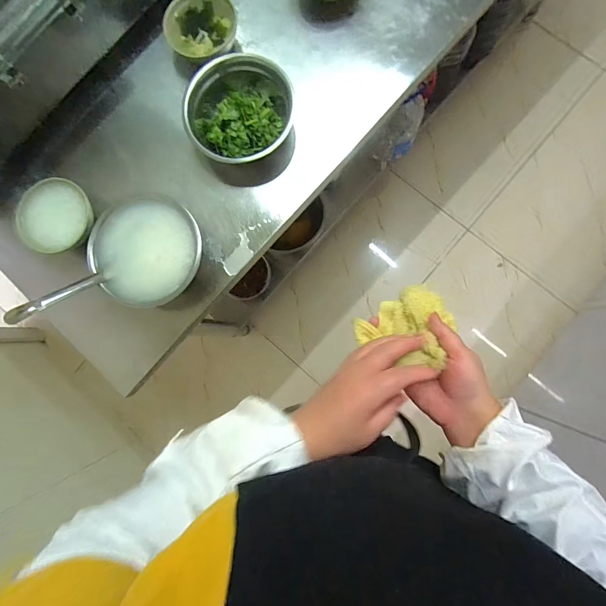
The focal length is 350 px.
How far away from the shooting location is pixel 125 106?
57.8 centimetres

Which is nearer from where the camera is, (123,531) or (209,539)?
(209,539)

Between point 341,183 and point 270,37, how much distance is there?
59.6cm

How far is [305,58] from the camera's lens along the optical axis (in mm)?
571

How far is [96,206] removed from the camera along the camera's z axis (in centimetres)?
55.4

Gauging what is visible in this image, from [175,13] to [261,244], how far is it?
1.249 feet

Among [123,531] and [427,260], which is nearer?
[123,531]

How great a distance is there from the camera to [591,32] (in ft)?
4.209

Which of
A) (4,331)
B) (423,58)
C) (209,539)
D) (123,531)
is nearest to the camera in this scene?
(209,539)

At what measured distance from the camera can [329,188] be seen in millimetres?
1123

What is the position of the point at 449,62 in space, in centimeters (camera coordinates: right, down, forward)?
(43.2, -71.0, 102.2)

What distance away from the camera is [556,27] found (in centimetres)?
123.8

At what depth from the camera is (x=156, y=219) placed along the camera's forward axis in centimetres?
51.2

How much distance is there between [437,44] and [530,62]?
1.061 metres

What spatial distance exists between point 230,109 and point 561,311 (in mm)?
1258

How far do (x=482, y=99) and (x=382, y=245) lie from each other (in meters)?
0.661

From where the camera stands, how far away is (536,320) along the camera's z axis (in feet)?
4.029

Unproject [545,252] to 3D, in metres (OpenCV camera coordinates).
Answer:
(0.864, -0.180, 1.234)

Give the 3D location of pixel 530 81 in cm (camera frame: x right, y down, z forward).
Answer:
(84.6, -82.4, 128.8)

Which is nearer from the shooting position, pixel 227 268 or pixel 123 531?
pixel 123 531

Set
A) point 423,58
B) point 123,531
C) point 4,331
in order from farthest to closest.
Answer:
point 4,331 → point 423,58 → point 123,531

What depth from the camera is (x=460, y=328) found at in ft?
4.193

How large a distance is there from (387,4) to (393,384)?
621 mm
